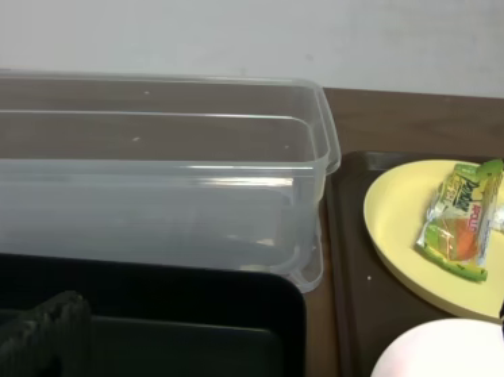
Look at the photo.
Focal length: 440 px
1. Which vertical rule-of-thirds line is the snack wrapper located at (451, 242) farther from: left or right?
left
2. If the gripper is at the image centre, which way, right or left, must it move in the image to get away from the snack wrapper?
left
